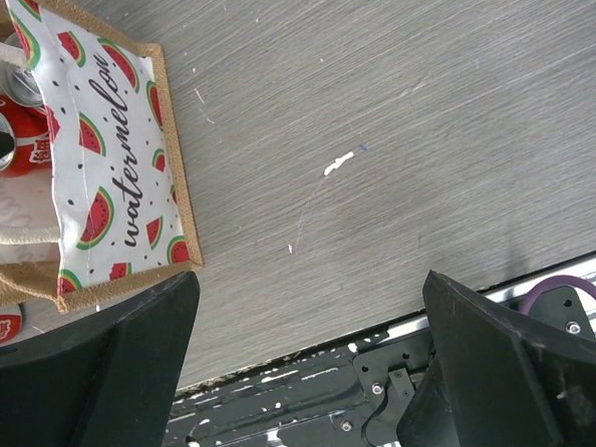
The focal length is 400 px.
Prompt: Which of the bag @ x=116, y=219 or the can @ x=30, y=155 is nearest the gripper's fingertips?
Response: the bag

